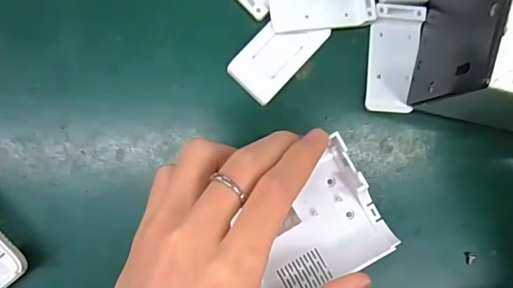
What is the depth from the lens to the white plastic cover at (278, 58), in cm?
22.3
